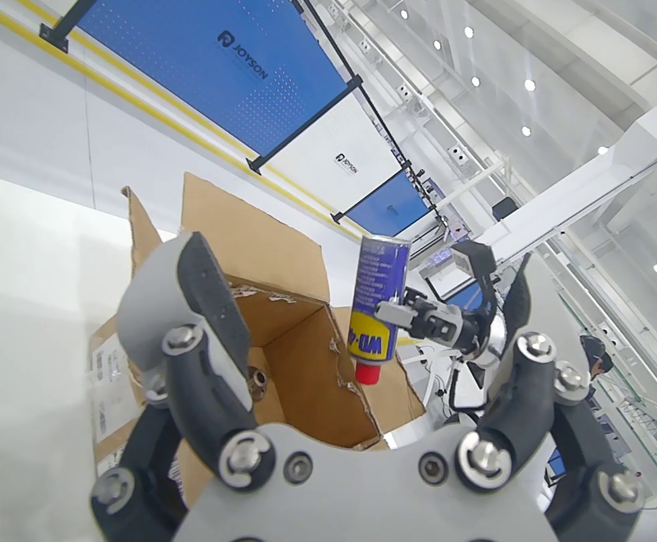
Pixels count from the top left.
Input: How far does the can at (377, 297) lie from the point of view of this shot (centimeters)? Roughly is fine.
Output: 40cm
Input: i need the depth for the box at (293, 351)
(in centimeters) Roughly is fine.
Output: 61cm
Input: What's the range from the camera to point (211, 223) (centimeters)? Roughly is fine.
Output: 41cm
